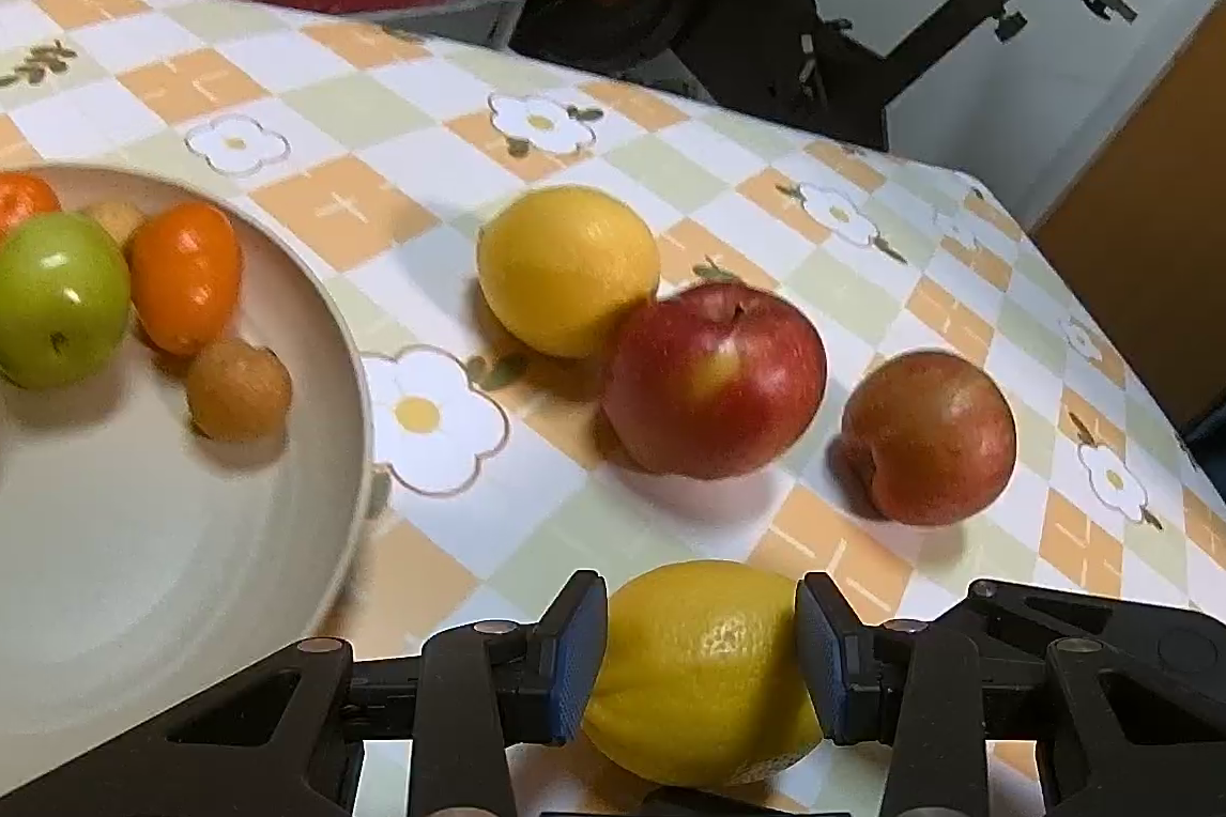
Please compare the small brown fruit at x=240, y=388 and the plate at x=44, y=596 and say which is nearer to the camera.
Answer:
plate
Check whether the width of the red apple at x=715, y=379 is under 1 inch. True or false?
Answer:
false
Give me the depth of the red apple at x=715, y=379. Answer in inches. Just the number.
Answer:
8.8
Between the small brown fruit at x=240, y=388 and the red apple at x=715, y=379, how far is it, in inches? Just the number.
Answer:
5.0
